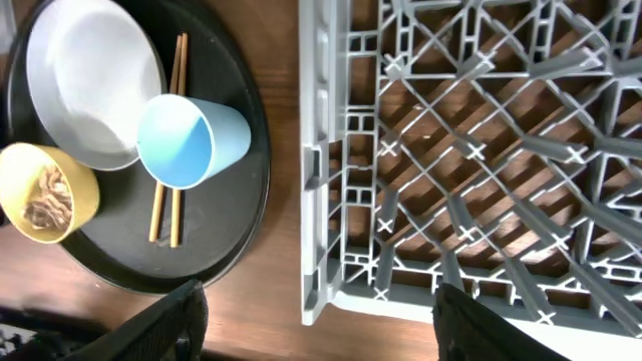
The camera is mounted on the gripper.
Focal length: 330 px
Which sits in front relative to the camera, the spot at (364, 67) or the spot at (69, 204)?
The spot at (364, 67), it seems.
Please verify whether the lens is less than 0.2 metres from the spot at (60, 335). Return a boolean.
false
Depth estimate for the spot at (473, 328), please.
Roughly 0.072 metres from the viewpoint.
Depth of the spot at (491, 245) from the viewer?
0.276 metres.
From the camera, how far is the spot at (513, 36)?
Depth: 0.240 metres.
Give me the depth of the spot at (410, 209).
Somewhere near 0.314 metres.
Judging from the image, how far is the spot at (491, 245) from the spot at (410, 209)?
About 0.075 metres apart.
